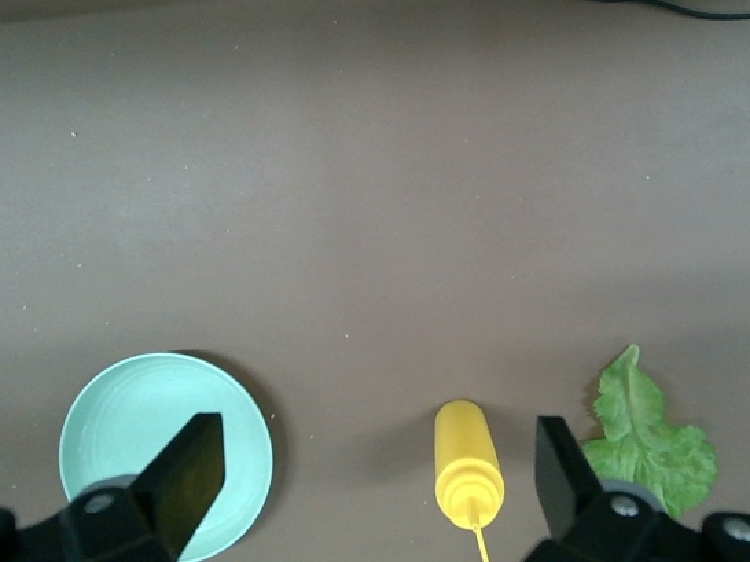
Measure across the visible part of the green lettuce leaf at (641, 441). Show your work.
True size ≈ 13.9 cm
Endpoints: (599, 387), (692, 507)
Size in pixels = √((692 - 599)² + (507 - 387)²) = 152 px
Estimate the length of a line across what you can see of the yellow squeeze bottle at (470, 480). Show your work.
True size ≈ 4.6 cm
Endpoints: (436, 480), (502, 480)
Size in pixels = 502 - 436 = 66 px
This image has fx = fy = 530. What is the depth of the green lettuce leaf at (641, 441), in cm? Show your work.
Distance = focal length · true size / size in pixels = 530 · 13.9 / 152 = 48.5 cm
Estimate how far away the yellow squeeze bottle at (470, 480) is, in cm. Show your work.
Distance = focal length · true size / size in pixels = 530 · 4.6 / 66 = 36.9 cm
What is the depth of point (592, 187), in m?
0.494
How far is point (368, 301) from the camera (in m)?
0.502
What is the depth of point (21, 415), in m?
0.514
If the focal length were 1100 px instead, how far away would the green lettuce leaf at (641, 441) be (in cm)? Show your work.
Distance = focal length · true size / size in pixels = 1100 · 13.9 / 152 = 100.6 cm
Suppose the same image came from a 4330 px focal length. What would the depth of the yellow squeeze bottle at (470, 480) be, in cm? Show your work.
Distance = focal length · true size / size in pixels = 4330 · 4.6 / 66 = 301.8 cm
